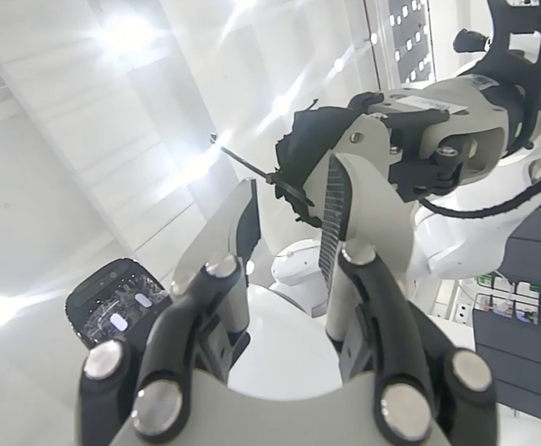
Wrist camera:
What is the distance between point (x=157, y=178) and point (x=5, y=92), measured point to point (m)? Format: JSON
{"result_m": 1.75}

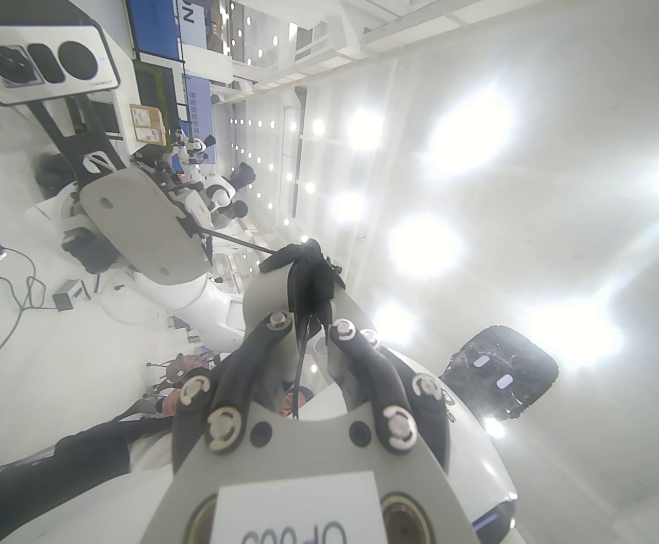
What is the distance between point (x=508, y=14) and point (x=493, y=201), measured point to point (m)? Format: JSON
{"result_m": 2.31}

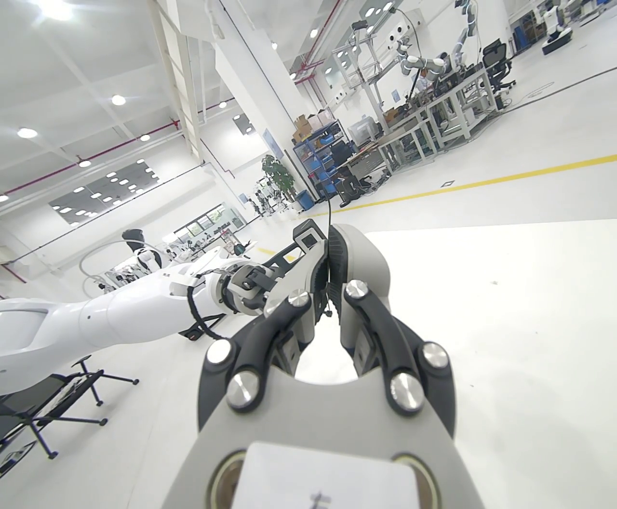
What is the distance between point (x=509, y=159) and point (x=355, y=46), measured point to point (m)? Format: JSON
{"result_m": 3.38}

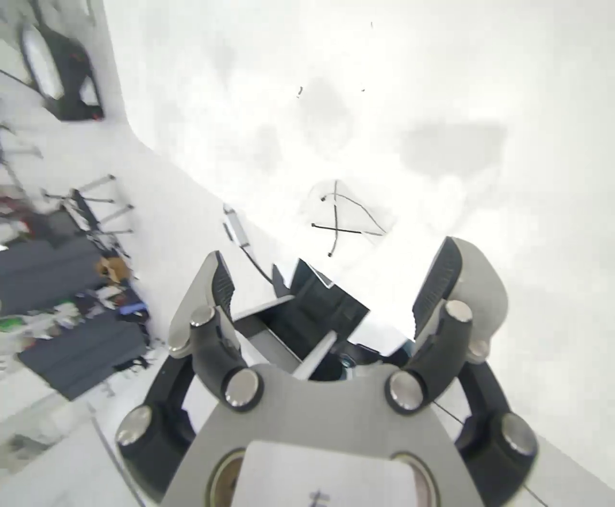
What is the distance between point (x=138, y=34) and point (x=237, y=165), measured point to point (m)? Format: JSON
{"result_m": 0.29}

